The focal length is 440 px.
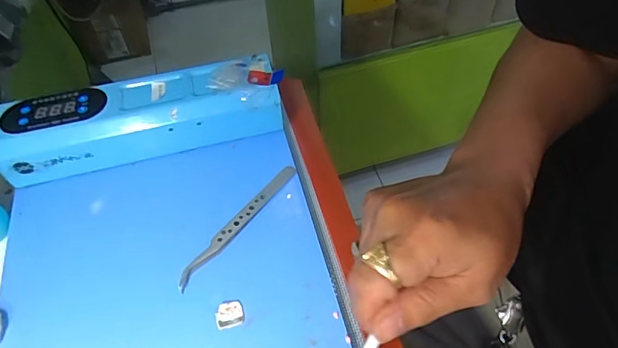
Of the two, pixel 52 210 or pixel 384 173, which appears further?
pixel 384 173

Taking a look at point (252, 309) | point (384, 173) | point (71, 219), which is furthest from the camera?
point (384, 173)

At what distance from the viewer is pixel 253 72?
33.8cm

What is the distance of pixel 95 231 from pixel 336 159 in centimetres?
88.9

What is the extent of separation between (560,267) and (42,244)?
0.427 meters

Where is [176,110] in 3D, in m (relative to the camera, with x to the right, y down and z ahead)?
(-0.098, -0.047, 0.323)

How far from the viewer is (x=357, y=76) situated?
0.977 metres

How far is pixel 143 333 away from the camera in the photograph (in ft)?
0.886

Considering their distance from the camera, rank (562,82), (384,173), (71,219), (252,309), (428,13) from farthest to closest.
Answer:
(384,173), (428,13), (562,82), (71,219), (252,309)

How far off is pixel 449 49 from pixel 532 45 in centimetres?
67.4

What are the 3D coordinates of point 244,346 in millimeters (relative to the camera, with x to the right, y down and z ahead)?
(-39, 104, 262)

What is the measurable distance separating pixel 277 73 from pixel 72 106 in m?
0.153

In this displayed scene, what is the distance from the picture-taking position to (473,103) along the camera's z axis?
1.181 m

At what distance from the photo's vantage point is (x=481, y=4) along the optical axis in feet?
3.119

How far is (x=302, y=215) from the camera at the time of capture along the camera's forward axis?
314mm

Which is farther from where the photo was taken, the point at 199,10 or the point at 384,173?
the point at 199,10

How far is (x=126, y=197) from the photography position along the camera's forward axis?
329 millimetres

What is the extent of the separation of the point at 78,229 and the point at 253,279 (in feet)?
0.440

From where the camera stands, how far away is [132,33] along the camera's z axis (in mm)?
1636

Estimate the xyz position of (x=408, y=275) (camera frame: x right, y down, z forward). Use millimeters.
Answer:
(50, 51, 220)

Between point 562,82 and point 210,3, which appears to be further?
point 210,3

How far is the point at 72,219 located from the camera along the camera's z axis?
316mm

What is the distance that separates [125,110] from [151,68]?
1572mm
